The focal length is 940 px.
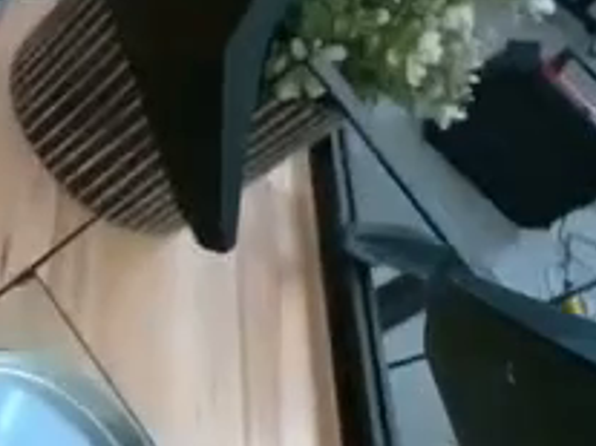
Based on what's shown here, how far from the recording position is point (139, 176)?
41.8 centimetres

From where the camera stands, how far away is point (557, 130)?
289.2 cm

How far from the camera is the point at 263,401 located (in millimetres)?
461

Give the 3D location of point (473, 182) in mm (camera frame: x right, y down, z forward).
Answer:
(505, -130, 3064)

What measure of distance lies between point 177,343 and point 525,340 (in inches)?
13.67

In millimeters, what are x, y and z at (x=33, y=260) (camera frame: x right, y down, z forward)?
(-113, 17, 390)

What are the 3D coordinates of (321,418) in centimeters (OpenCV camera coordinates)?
(0.8, 9.6, 48.6)

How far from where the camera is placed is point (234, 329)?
18.59 inches

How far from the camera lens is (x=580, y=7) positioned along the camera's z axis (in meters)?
4.730

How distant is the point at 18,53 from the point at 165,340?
158mm

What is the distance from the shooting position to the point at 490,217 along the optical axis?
119.68 inches

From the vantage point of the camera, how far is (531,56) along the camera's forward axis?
2838 mm

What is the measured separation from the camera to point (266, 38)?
0.220m

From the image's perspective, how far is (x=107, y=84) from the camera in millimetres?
396

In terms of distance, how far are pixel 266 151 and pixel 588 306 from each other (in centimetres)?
285.4

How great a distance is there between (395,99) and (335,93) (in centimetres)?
2.5

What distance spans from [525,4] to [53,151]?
207 millimetres

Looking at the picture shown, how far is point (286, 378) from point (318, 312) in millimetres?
59
